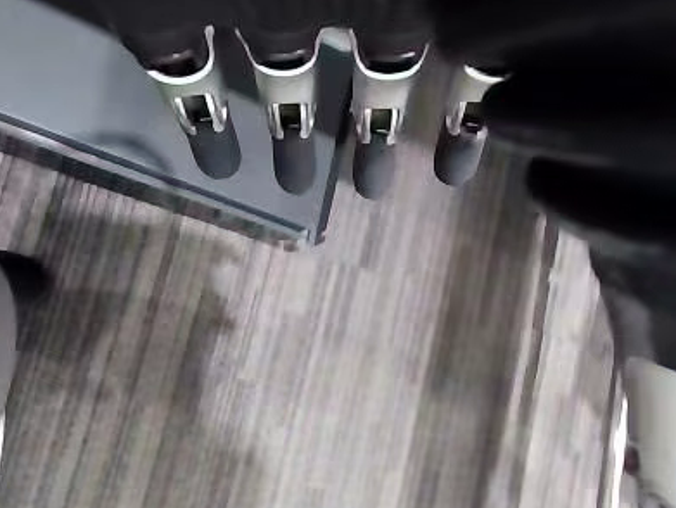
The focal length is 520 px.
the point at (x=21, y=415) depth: 0.537 m.
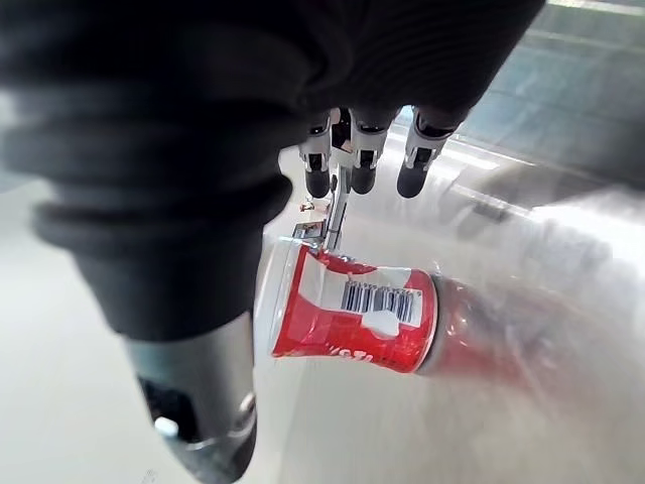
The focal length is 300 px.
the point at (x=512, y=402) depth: 0.166 m.
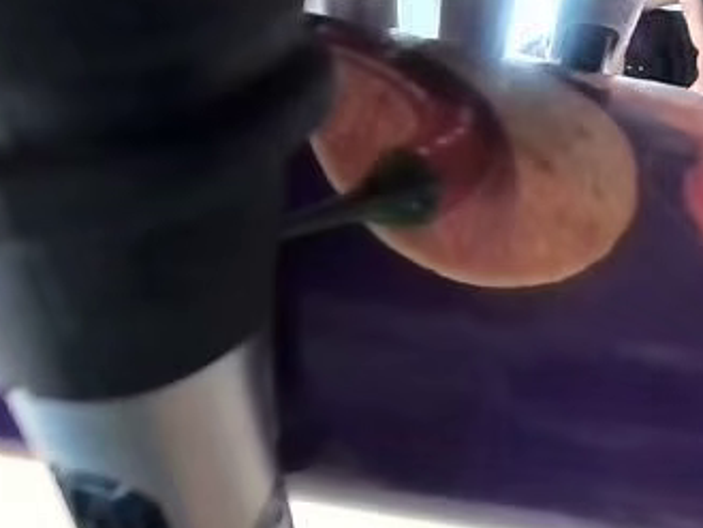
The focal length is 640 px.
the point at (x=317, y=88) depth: 0.061 m.
